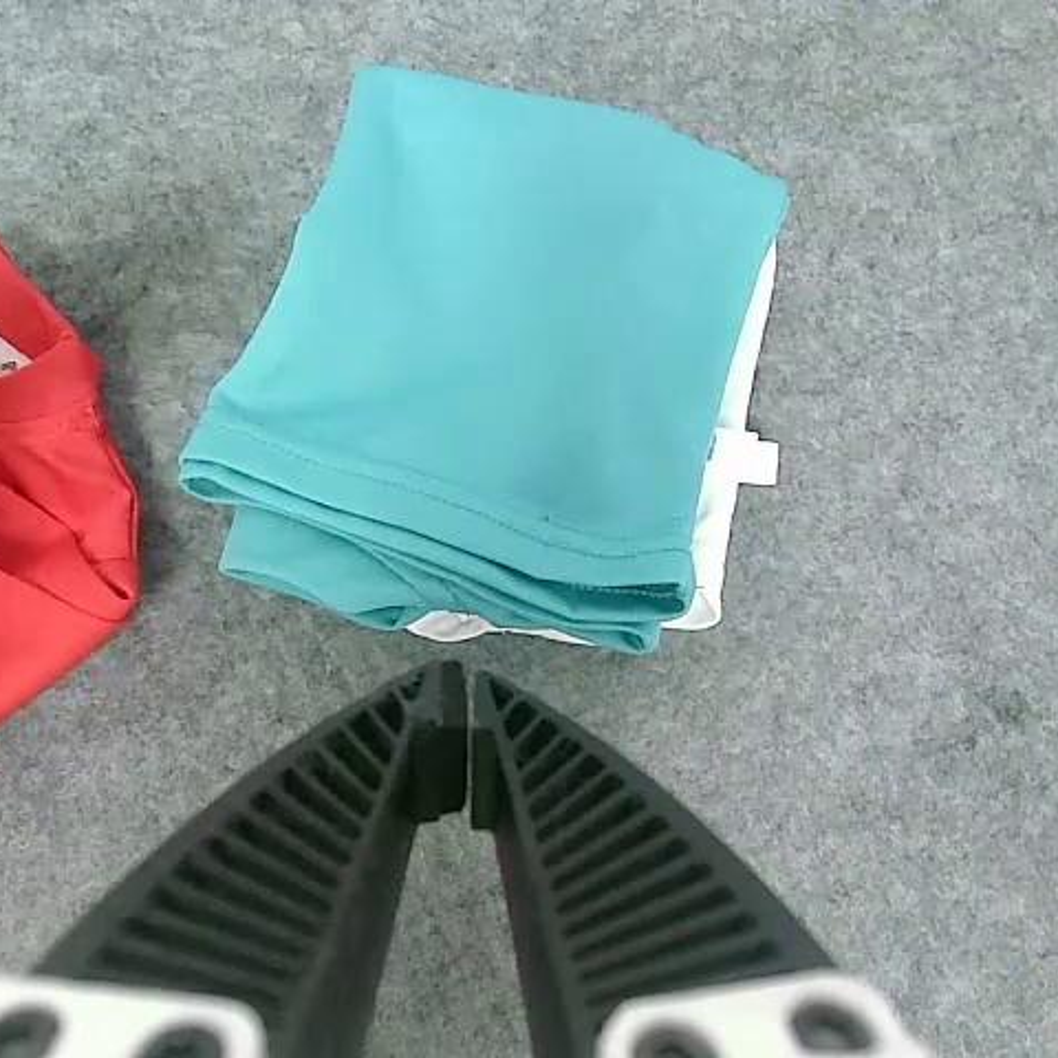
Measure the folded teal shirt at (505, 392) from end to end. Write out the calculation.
Real size ≈ 17.6 cm
Endpoints: (417, 634), (609, 108)
Size in pixels = sqrt((609 - 417)^2 + (634 - 108)^2) = 560 px
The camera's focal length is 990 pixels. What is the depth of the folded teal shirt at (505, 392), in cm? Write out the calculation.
Depth = focal length * real size / size in pixels = 990 * 17.6 / 560 = 31.1 cm
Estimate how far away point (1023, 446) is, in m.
0.360
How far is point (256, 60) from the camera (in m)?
0.343
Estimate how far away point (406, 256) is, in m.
0.296
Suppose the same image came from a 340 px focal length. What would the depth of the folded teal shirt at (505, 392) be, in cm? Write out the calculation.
Depth = focal length * real size / size in pixels = 340 * 17.6 / 560 = 10.7 cm
